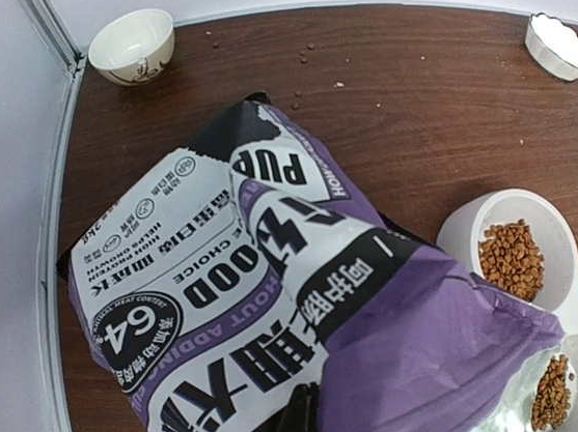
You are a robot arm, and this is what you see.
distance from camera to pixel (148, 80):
40 cm
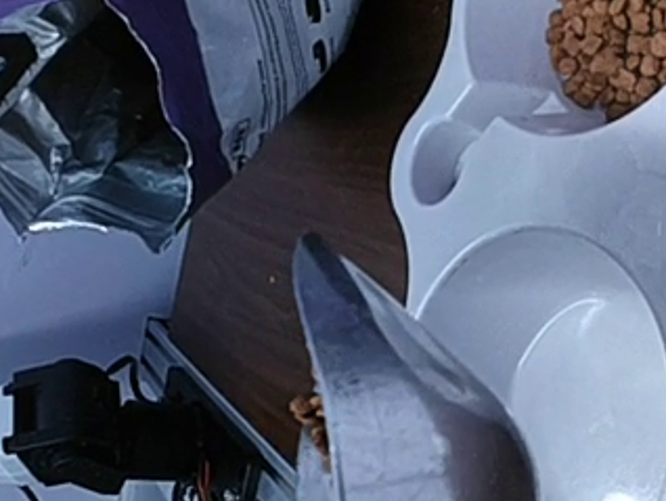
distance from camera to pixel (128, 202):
35 cm
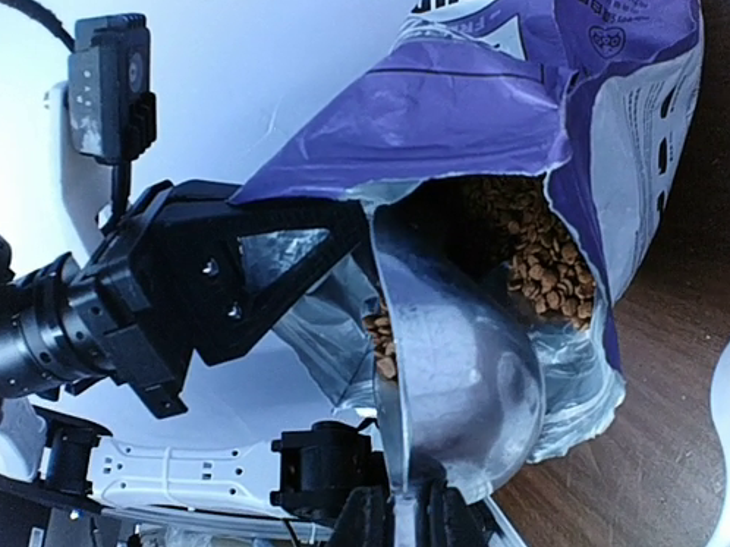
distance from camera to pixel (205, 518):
62 cm
